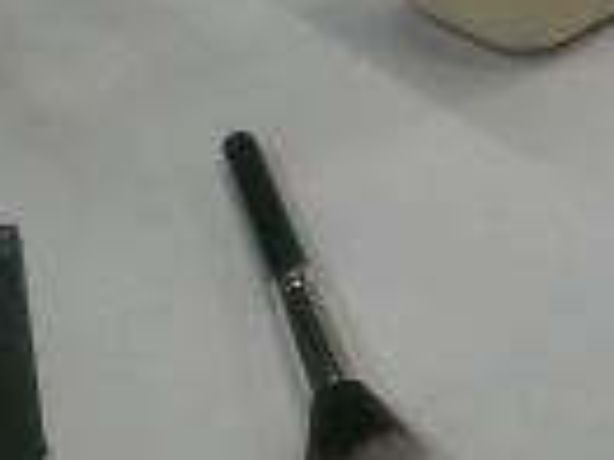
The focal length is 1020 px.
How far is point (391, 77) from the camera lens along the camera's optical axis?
35.2cm

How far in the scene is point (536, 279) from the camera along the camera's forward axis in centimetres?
26.3

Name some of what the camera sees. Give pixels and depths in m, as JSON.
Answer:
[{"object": "brush", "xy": [302, 330], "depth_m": 0.252}]

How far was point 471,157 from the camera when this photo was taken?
309mm

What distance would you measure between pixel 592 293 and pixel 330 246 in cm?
7.4

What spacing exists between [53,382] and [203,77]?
0.147 metres

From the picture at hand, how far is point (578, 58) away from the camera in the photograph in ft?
1.117

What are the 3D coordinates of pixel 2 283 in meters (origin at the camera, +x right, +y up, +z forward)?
(-0.028, -0.005, 0.094)

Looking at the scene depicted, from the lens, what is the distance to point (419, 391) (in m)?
0.241

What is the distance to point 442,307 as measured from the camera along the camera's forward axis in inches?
10.30

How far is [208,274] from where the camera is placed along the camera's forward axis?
0.946 feet

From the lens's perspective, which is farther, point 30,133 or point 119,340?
point 30,133

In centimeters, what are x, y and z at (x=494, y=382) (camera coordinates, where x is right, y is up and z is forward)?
(4.5, -3.6, 23.9)

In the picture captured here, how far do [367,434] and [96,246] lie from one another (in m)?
0.130

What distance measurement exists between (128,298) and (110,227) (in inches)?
1.39

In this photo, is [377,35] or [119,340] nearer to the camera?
[119,340]

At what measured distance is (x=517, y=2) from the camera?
32.8 centimetres
